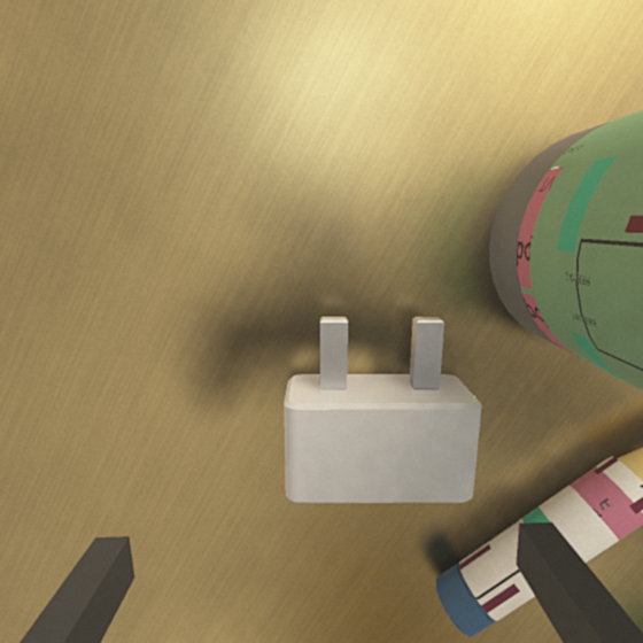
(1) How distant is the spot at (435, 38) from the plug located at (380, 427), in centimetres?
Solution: 8.7 cm
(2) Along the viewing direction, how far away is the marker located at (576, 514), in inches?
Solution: 4.3 in
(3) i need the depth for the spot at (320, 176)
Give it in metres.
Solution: 0.100 m
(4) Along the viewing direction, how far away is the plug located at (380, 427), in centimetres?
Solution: 9.4 cm
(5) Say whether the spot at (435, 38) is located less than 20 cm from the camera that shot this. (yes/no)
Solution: yes
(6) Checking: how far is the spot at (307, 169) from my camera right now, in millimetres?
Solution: 100 mm
